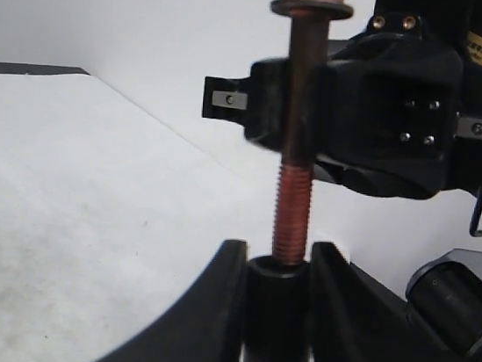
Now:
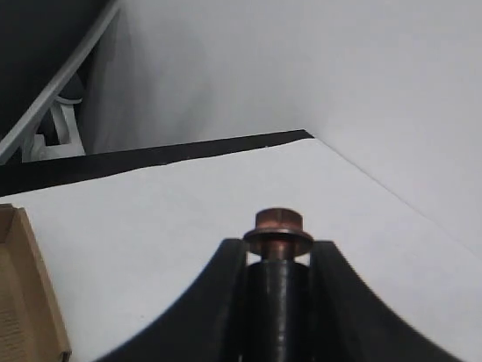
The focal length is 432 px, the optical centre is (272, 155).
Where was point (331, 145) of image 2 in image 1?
[111, 83]
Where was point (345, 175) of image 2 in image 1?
[123, 109]
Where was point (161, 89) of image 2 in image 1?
out of view
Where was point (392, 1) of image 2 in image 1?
out of view
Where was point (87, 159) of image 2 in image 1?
out of view
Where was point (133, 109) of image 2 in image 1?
out of view
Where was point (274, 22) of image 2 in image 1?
out of view
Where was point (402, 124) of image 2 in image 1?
[178, 58]
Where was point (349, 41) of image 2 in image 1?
out of view
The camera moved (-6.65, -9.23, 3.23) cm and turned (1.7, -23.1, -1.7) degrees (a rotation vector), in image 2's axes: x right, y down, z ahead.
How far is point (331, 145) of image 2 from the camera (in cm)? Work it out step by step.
Same point in image 1: (111, 83)
Lens distortion: small
Corrected for the turn = (111, 83) rotated by (-1.7, 23.1, 1.7) degrees = (294, 98)
Shift in y = 98 - 145 = -47 px
Pixels from centre = 98 - 155 = -57 px
Depth = (focal length * move down - pixels from centre * move ahead) / shift = (432 * (-9.23) - (-57) * 3.23) / (-47) = (-3987.36 - (-184.11)) / (-47) = -3803.25 / (-47) = 80.9 cm
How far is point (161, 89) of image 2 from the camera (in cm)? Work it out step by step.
Same point in image 1: out of view, so can't triangulate
Estimated depth ~ 108.3 cm
